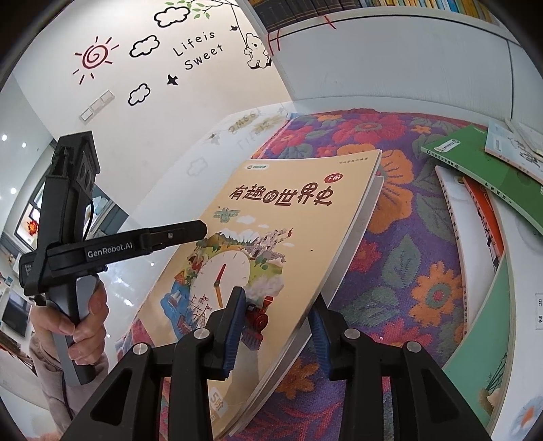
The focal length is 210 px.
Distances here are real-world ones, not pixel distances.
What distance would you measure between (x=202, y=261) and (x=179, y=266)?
34mm

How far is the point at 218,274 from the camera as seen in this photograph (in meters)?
0.153

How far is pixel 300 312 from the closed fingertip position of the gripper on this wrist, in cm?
2.8

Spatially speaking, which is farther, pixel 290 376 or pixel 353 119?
pixel 353 119

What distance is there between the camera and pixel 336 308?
12.5cm

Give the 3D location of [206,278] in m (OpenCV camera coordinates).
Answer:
(-0.054, 0.030, 0.158)

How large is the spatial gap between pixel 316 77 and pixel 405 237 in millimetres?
397

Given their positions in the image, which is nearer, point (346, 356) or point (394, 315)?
point (346, 356)

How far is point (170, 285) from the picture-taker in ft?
0.585

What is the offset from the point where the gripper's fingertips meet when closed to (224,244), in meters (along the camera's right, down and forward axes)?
(-0.042, -0.033, 0.038)

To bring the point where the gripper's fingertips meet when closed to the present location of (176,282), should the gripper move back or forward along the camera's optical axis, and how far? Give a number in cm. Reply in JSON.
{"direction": "forward", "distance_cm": 4.7}

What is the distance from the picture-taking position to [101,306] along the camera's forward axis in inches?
5.15

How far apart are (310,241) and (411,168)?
131mm

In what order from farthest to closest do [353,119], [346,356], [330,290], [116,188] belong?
[116,188] > [353,119] > [330,290] > [346,356]

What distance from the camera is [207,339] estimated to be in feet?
0.238

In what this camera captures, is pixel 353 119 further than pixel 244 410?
Yes

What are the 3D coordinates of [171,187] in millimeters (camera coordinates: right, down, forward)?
(-223, -115, 407)

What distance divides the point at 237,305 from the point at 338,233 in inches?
2.72

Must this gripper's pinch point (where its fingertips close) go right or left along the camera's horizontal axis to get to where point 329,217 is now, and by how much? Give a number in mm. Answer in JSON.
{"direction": "right", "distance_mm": 33}

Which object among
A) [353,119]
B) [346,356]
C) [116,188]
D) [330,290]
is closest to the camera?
[346,356]

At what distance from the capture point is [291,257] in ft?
0.413

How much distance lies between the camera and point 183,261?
0.186 metres

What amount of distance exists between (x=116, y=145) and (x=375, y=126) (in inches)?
55.02

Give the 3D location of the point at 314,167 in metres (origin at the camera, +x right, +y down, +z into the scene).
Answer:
(0.034, -0.060, 0.163)

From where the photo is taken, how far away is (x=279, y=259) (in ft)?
0.424

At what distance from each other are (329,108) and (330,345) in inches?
15.20

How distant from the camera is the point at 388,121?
0.217m
